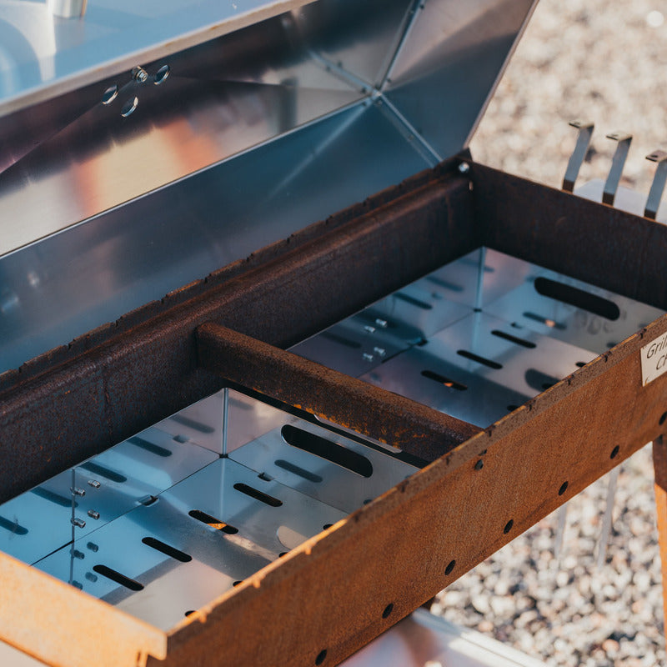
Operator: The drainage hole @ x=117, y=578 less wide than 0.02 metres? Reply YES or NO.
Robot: YES
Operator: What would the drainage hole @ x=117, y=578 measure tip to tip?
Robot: Approximately 0.04 metres
